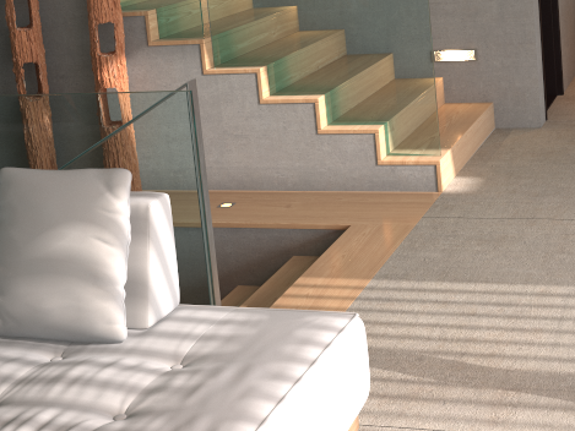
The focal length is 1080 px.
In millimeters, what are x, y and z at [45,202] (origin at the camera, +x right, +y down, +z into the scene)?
(-707, -44, 3276)

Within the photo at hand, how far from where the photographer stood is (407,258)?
4792mm

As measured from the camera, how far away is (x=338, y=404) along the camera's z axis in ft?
10.2

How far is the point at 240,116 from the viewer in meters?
6.00

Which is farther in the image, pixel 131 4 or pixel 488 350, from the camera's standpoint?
pixel 131 4

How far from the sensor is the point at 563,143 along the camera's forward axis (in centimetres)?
638

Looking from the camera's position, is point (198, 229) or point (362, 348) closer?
point (362, 348)

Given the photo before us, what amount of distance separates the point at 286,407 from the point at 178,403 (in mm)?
268

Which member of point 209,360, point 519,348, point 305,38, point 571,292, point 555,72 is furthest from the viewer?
point 555,72

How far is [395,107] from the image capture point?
5740 millimetres

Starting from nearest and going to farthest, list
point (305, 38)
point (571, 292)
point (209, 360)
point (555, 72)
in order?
point (209, 360) < point (571, 292) < point (305, 38) < point (555, 72)

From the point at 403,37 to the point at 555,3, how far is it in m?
2.36

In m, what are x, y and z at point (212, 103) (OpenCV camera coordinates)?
(-0.42, -0.62, 6.04)

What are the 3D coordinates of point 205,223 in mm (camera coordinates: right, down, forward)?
(-286, 23, 3891)

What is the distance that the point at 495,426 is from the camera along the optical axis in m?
3.33

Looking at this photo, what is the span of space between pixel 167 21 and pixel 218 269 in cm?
145

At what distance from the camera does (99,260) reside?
3.21m

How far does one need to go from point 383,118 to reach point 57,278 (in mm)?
2884

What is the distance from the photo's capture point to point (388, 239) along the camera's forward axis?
5071mm

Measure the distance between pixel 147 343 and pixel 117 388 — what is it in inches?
11.7

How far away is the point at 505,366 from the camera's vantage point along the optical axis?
3.70m

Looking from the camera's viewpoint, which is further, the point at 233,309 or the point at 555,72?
the point at 555,72

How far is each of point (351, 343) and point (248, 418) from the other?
58 cm
